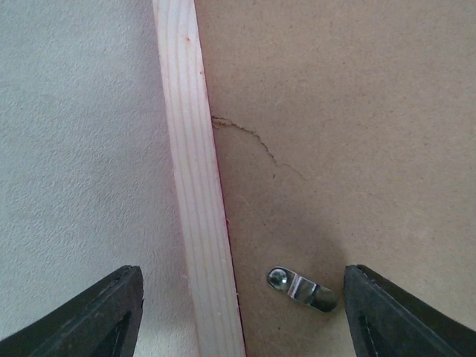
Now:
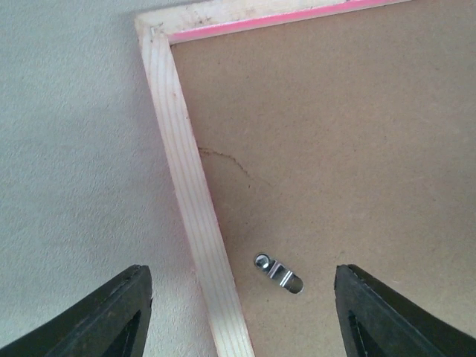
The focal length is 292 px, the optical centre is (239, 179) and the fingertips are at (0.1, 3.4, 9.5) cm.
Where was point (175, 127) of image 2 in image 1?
[183, 84]
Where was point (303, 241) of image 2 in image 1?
[337, 258]
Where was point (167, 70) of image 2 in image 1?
[182, 4]
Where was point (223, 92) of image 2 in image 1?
[255, 44]
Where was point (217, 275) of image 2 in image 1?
[215, 289]
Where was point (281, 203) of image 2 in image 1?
[314, 203]
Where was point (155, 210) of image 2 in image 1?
[151, 189]
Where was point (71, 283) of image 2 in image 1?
[39, 266]
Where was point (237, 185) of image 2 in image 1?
[258, 173]
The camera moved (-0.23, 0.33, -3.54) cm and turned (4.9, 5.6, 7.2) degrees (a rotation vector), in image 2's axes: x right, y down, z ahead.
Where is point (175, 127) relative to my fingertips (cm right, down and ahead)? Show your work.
Match in image 1: (183, 84)
Lens distortion: small
Without the rotation = (183, 84) rotated by (-4.9, -5.6, -7.2) degrees = (144, 118)
Shift in x = 144 - 175 = -31 px
Pixels from centre = 144 - 239 = -95 px
Depth = (focal length * move right - pixels from centre * move ahead) / shift = (292 * (-0.23) - (-95) * (-3.54)) / (-31) = (-67.16 - 336.3) / (-31) = -403.46 / (-31) = 13.0 cm
Right of the camera = (x - centre x) * depth / focal length = (175 - 239) * 13.0 / 292 = -2.8 cm
Down from the camera = (y - centre y) * depth / focal length = (127 - 179) * 13.0 / 292 = -2.3 cm
Offset = (right, down, depth) - fingertips = (-2.8, -2.3, 13.0) - (0.1, 3.4, 9.5) = (-2.9, -5.7, 3.5) cm
Between the fingers? no
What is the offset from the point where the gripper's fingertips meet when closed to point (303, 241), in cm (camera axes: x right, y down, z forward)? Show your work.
Match in image 1: (337, 258)
Lens distortion: small
Without the rotation = (337, 258) rotated by (-4.9, -5.6, -7.2) degrees = (319, 271)
Shift in y = 271 - 241 = 30 px
Pixels from centre = 271 - 179 = 92 px
Depth = (focal length * move down - pixels from centre * move ahead) / shift = (292 * 0.33 - 92 * (-3.54)) / 30 = (96.36 - (-325.68)) / 30 = 422.04 / 30 = 14.1 cm
Right of the camera = (x - centre x) * depth / focal length = (303 - 239) * 14.1 / 292 = 3.1 cm
Down from the camera = (y - centre y) * depth / focal length = (241 - 179) * 14.1 / 292 = 3.0 cm
Offset = (right, down, depth) - fingertips = (3.1, 3.0, 14.1) - (0.1, 3.4, 9.5) = (3.0, -0.4, 4.6) cm
Between the fingers? no
